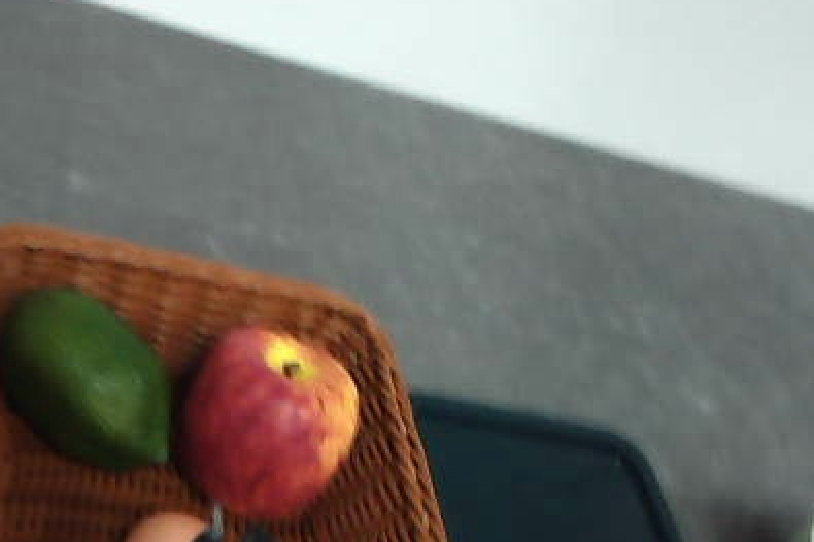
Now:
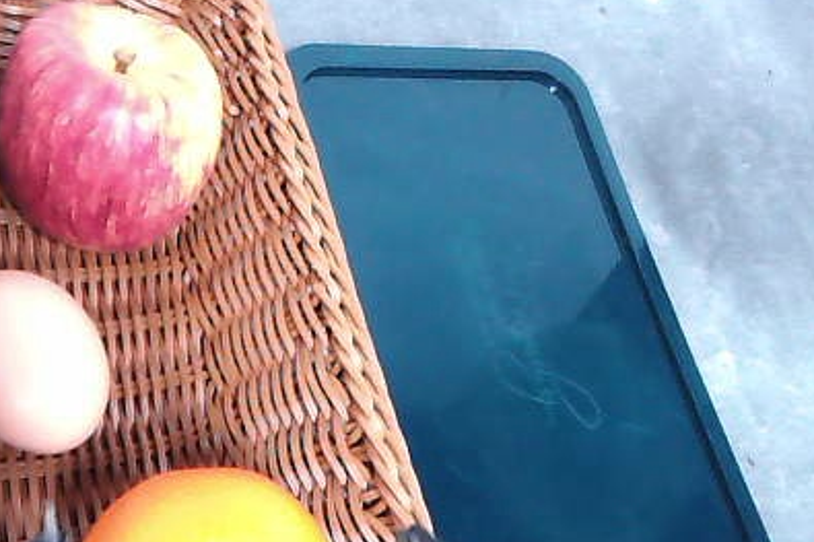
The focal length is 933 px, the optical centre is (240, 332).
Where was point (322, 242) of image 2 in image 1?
[429, 530]
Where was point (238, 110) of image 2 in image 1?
[364, 424]
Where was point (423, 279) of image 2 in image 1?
out of view
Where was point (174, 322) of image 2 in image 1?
out of view
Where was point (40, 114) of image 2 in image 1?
[225, 396]
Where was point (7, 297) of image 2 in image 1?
[172, 532]
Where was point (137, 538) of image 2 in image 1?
out of view
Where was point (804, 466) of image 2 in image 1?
out of view
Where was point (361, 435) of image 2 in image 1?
out of view
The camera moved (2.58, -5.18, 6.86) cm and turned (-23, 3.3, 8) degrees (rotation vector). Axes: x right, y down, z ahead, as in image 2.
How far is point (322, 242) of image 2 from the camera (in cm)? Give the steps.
In image 1: (429, 530)
Lens distortion: small
Without the rotation = (429, 530) rotated by (23, -3.3, -8) degrees = (372, 127)
Shift in y = 127 - 242 = -115 px
Pixels from centre = 127 - 332 = -205 px
Depth = (focal length * move down - pixels from centre * move ahead) / shift = (933 * (-5.18) - (-205) * 6.86) / (-115) = (-4832.94 - (-1406.3)) / (-115) = -3426.64 / (-115) = 29.8 cm
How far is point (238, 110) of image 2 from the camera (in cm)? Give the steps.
In image 1: (364, 424)
Lens distortion: small
Without the rotation = (364, 424) rotated by (23, -3.3, -8) degrees = (298, 26)
Shift in y = 26 - 110 = -84 px
Pixels from centre = 26 - 332 = -306 px
Depth = (focal length * move down - pixels from centre * move ahead) / shift = (933 * (-5.18) - (-306) * 6.86) / (-84) = (-4832.94 - (-2099.16)) / (-84) = -2733.78 / (-84) = 32.5 cm
